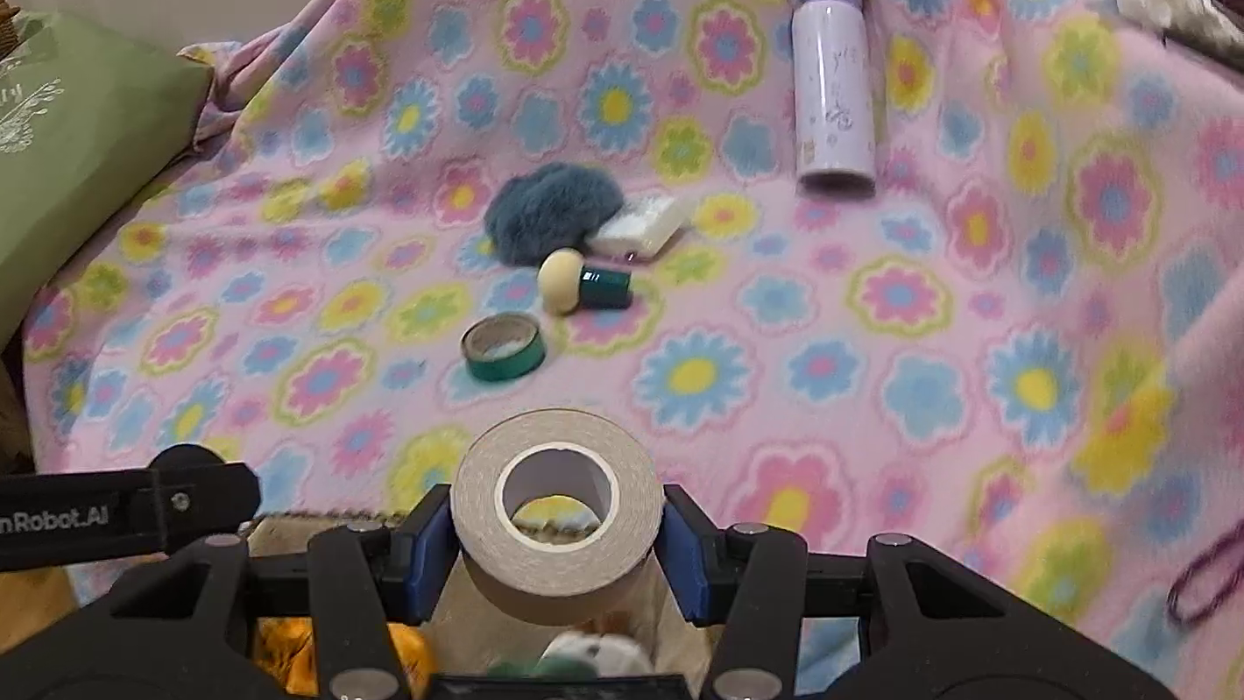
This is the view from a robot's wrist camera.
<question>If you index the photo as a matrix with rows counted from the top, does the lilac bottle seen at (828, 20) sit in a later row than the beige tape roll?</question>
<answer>no</answer>
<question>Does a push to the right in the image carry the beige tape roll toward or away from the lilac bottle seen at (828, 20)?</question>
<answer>toward</answer>
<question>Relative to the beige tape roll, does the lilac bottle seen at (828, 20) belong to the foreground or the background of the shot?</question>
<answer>the background</answer>
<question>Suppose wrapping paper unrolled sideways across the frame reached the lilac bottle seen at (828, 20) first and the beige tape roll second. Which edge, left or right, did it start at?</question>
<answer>right</answer>
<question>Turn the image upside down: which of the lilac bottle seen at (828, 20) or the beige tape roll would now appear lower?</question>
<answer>the lilac bottle</answer>
